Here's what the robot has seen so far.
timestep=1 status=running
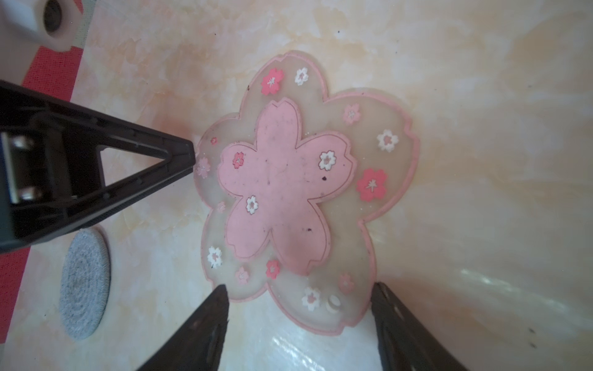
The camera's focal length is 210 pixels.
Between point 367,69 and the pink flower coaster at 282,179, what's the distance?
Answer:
0.076 meters
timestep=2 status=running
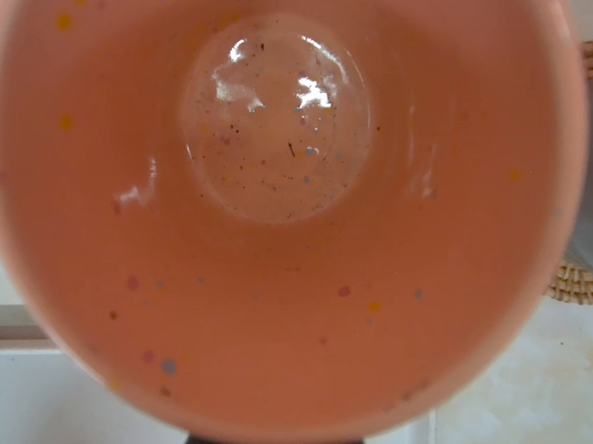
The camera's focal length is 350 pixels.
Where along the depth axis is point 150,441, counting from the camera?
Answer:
0.180 meters
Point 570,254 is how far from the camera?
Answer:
0.154 meters
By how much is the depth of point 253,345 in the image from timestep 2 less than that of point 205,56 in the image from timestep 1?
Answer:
0.106 meters
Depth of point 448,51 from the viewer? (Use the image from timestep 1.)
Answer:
0.098 meters
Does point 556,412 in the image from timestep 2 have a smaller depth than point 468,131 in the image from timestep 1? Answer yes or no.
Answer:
no
